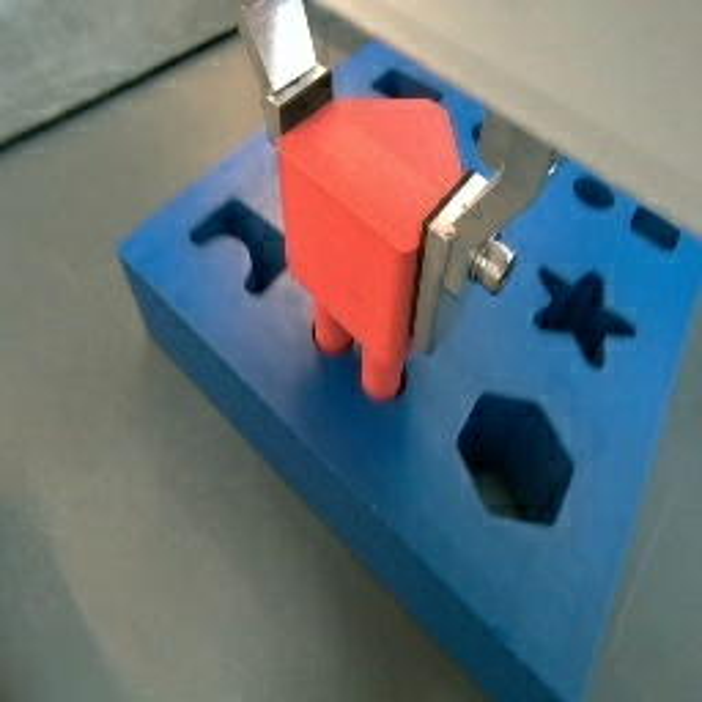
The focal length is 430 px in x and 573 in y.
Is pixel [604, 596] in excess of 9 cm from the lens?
yes

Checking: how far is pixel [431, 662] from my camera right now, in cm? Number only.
17.1

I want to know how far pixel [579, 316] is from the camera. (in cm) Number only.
21.1

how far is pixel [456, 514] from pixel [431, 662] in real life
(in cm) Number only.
5.7

